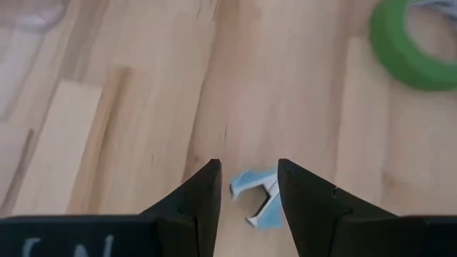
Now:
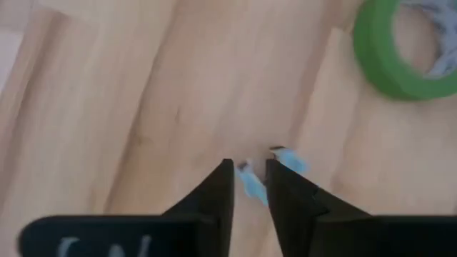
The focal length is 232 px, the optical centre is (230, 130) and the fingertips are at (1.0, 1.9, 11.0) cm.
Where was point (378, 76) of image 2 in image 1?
[404, 71]
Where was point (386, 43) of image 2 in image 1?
[404, 40]
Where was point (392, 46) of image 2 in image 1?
[411, 41]
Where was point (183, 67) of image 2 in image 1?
[225, 95]
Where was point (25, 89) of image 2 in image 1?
[104, 130]
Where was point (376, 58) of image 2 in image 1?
[398, 55]
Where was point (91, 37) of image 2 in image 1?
[149, 82]
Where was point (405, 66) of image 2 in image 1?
[428, 56]
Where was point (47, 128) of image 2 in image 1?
[122, 158]
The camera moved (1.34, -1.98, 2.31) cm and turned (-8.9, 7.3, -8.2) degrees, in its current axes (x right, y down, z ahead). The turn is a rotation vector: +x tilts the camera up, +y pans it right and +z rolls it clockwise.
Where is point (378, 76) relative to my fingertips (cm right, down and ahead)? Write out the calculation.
Match in image 1: (404, 71)
Lens distortion: small
With the camera's turn undone = (404, 71) rotated by (8.9, -7.3, 8.2) degrees = (376, 61)
Shift in y = 61 - 76 = -15 px
Pixels from centre = 61 - 130 = -69 px
Depth = (focal length * move down - pixels from centre * move ahead) / shift = (232 * (-1.98) - (-69) * 2.31) / (-15) = (-459.36 - (-159.39)) / (-15) = -299.97 / (-15) = 20.0 cm
Right of the camera = (x - centre x) * depth / focal length = (378 - 230) * 20.0 / 232 = 12.8 cm
Down from the camera = (y - centre y) * depth / focal length = (76 - 130) * 20.0 / 232 = -4.7 cm
Offset = (right, down, depth) - fingertips = (12.8, -4.7, 20.0) - (1.0, 1.9, 11.0) = (11.8, -6.6, 9.0) cm
Between the fingers? no
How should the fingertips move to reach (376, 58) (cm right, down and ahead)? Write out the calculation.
Match in image 1: (398, 55)
Lens distortion: small
With the camera's turn undone = (398, 55) rotated by (8.9, -7.3, 8.2) degrees = (375, 44)
Shift in y = 44 - 58 = -14 px
Pixels from centre = 44 - 130 = -86 px
Depth = (focal length * move down - pixels from centre * move ahead) / shift = (232 * (-1.98) - (-86) * 2.31) / (-14) = (-459.36 - (-198.66)) / (-14) = -260.7 / (-14) = 18.6 cm
Right of the camera ~ 11.9 cm
Down from the camera ~ -5.9 cm
Offset = (right, down, depth) - fingertips = (11.9, -5.9, 18.6) - (1.0, 1.9, 11.0) = (10.9, -7.8, 7.6) cm
Between the fingers? no
